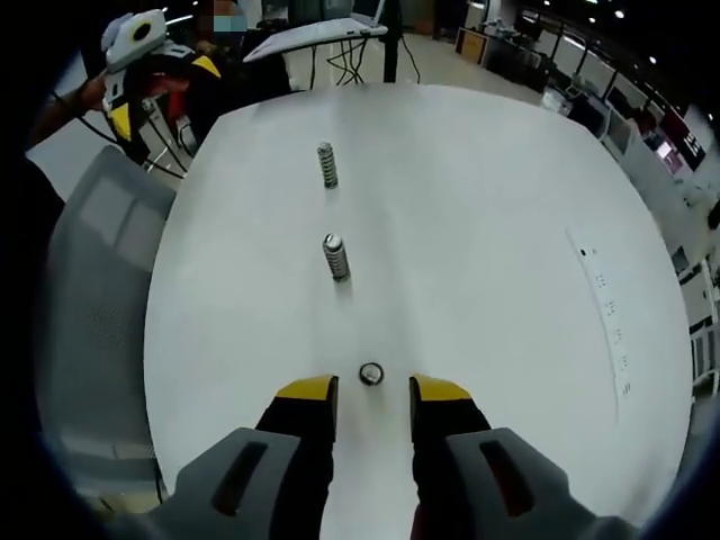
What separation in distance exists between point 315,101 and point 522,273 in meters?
0.461

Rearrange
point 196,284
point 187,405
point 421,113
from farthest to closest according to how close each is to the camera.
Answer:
1. point 421,113
2. point 196,284
3. point 187,405

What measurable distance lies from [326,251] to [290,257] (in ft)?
0.239

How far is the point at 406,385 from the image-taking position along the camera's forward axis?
0.177 metres

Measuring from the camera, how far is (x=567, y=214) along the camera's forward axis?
0.262 m

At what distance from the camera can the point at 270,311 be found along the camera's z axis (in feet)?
0.665

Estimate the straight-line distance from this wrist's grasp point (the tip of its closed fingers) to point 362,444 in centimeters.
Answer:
8.1

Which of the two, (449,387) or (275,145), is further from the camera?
(275,145)

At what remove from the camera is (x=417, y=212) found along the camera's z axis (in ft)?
0.820

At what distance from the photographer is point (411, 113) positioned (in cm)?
34.8

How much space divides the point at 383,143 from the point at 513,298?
10.40 inches

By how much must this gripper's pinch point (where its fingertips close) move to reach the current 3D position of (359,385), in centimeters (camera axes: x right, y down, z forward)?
(-1.2, 2.8, 5.2)

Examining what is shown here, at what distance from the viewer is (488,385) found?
0.174 meters

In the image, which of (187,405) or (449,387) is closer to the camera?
(449,387)

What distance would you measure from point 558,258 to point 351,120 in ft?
1.207

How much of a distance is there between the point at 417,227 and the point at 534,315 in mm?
156

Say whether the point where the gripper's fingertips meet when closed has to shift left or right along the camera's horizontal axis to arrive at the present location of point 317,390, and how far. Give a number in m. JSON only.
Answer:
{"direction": "left", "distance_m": 0.026}

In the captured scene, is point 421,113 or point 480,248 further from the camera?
point 421,113

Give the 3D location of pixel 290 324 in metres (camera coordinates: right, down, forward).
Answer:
(-0.069, 0.044, 0.198)

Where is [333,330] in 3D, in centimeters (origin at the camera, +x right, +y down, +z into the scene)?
(-3.0, 4.7, 19.7)

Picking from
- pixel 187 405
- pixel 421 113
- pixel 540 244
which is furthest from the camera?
pixel 421 113

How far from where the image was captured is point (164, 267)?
22.1cm

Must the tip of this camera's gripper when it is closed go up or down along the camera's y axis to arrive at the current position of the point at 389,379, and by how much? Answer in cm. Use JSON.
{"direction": "down", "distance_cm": 2.3}

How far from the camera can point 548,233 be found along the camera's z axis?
0.244 m

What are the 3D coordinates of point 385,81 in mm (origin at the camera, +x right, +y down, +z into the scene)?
(45, -541, 505)

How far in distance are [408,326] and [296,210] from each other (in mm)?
171

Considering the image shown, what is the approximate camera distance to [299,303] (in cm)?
20.6
